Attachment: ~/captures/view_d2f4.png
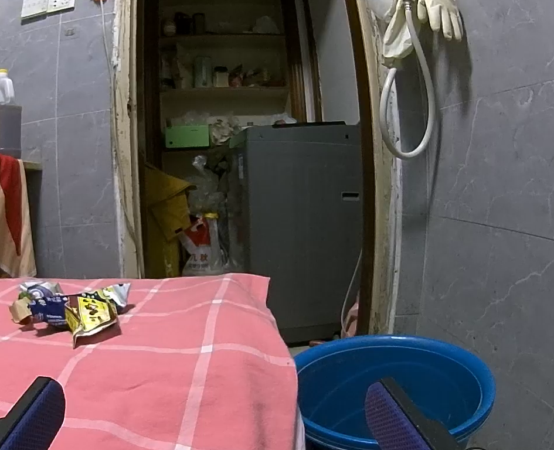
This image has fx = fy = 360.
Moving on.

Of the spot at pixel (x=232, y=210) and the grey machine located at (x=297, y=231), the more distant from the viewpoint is the spot at pixel (x=232, y=210).
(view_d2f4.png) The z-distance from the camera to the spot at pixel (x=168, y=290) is 19.0 inches.
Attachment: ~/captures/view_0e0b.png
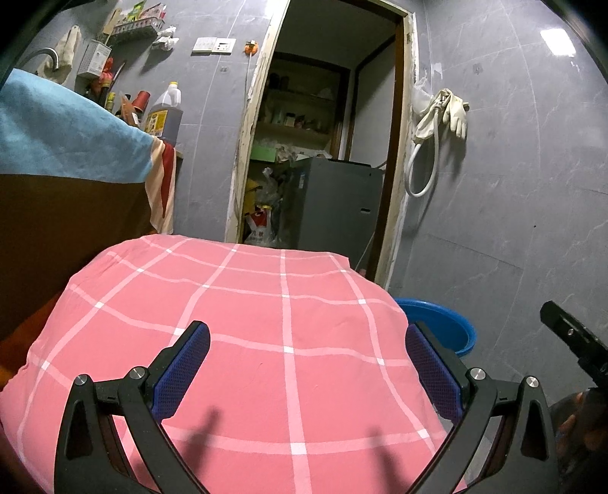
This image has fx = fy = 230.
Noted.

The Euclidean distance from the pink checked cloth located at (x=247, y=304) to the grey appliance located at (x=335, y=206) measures 44.5 inches.
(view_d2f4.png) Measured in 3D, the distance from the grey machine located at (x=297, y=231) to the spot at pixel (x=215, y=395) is 43.5 inches.
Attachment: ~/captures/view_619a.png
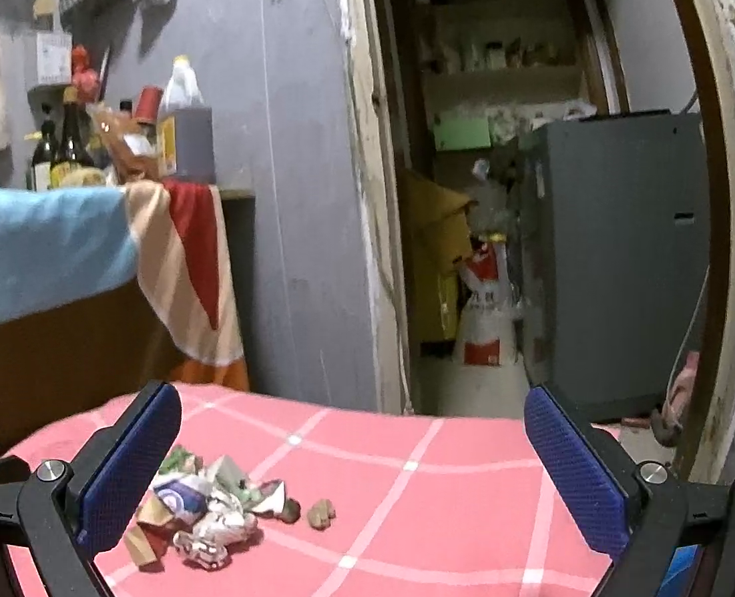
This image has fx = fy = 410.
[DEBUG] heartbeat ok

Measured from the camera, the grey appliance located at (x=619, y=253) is 35.3 inches away.
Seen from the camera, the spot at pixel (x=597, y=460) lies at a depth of 2.9 inches.
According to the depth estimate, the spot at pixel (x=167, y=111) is 22.4 inches from the camera.
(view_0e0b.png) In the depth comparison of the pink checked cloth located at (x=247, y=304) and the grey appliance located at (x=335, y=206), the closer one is the pink checked cloth.
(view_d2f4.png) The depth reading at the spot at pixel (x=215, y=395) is 9.0 inches.
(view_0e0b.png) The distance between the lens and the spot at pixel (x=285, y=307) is 10.6 inches.
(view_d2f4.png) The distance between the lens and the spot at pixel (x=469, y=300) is 31.3 inches.
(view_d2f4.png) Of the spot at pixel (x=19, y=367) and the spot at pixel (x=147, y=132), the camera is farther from the spot at pixel (x=147, y=132).
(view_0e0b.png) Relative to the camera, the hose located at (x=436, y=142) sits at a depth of 31.3 inches.
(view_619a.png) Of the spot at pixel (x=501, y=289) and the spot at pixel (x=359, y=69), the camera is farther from the spot at pixel (x=501, y=289).
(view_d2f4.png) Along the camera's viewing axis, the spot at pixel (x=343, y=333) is 53.1 inches out.
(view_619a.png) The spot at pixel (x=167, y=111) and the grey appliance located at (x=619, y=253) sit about 41.1 inches from each other.
